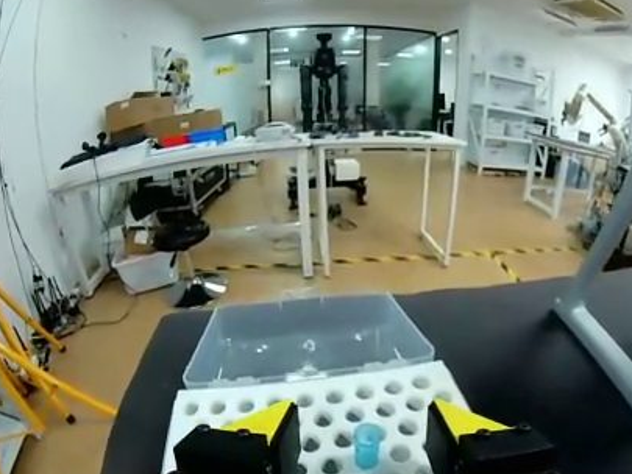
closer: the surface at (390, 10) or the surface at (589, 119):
The surface at (589, 119)
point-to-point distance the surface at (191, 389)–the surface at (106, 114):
2.97 m
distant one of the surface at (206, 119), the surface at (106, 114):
The surface at (206, 119)
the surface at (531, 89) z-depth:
3.77 m
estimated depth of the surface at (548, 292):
0.29 m
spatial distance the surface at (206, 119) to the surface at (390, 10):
3.81 m
